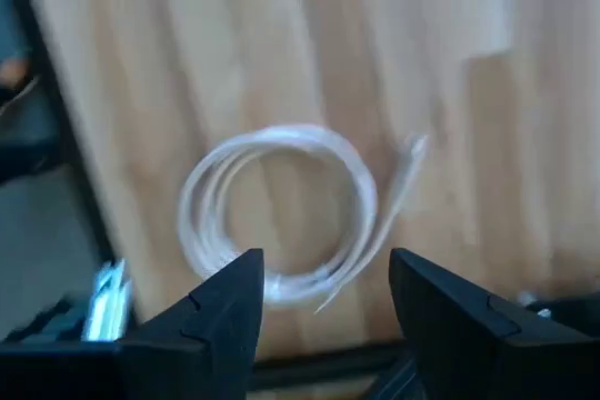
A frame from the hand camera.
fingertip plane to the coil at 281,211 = 16 cm
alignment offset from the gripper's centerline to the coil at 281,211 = 2 cm left; 5 cm down
